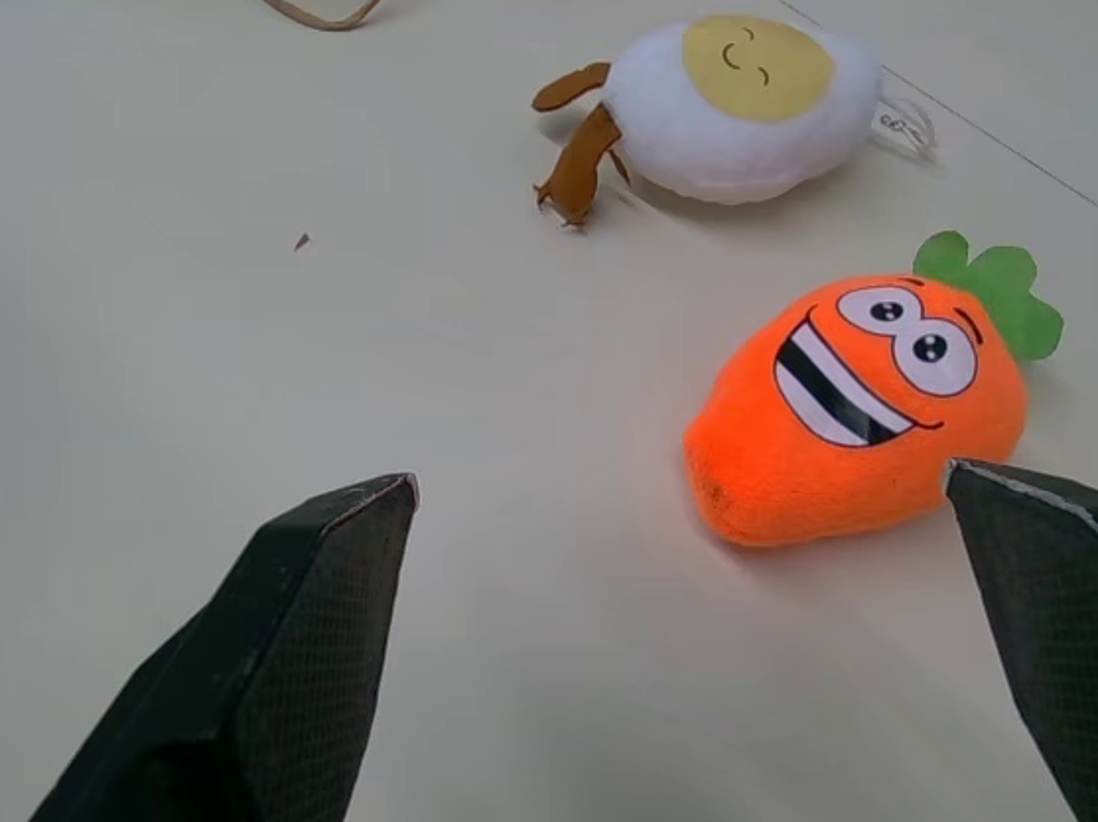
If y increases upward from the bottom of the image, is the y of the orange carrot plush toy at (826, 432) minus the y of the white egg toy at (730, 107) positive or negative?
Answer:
negative
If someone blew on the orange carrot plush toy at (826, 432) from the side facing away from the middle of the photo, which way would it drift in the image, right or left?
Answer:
left
